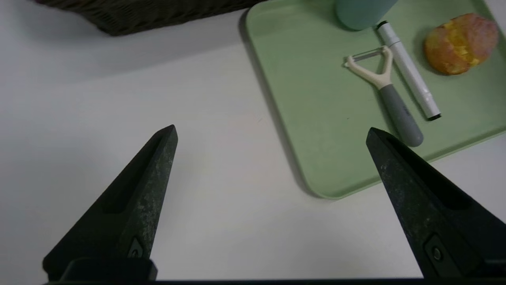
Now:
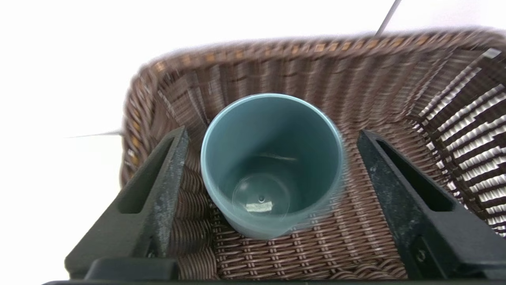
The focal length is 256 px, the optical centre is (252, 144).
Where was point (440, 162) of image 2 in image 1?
out of view
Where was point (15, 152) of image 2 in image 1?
out of view
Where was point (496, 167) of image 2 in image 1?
out of view
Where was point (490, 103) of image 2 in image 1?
out of view
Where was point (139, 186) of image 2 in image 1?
on the gripper
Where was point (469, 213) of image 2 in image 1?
on the gripper
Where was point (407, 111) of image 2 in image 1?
out of view
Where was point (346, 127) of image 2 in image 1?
out of view
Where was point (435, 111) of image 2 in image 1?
out of view
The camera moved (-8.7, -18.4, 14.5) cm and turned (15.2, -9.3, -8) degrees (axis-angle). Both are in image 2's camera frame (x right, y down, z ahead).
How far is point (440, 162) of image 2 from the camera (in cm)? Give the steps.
In image 1: out of view, so can't triangulate
Depth ~ 25.3 cm
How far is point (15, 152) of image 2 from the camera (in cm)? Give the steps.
In image 1: out of view, so can't triangulate
Depth ~ 27.0 cm
